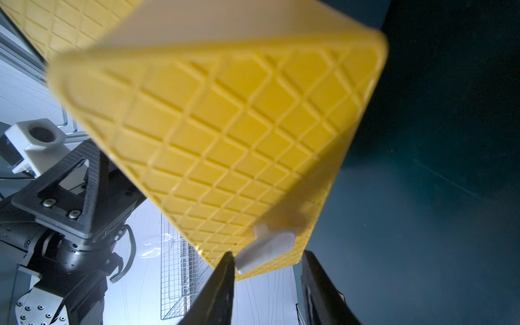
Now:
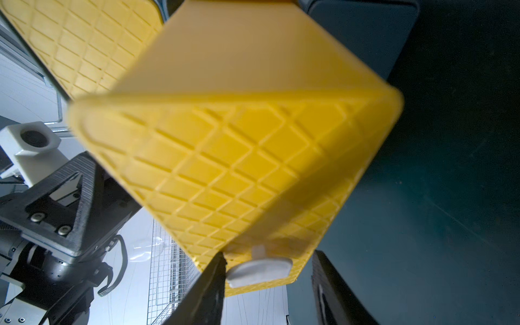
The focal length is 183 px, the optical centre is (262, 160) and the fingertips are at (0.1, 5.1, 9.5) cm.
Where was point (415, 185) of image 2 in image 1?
[405, 150]
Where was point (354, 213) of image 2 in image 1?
[351, 187]
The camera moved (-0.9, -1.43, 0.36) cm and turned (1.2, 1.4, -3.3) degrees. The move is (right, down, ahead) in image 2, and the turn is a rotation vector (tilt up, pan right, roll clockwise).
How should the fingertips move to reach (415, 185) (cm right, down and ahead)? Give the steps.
Match in image 1: (405, 150)
Lens distortion: small, but non-square pixels can throw off triangulation
Depth by eye ~ 12.7 cm
Right of the camera ~ 10.7 cm
Down from the camera ~ 1.6 cm
Offset = (right, down, depth) - fingertips = (10.7, 1.6, 12.7) - (0.1, 5.1, 9.5) = (10.6, -3.5, 3.2) cm
Between the fingers? no
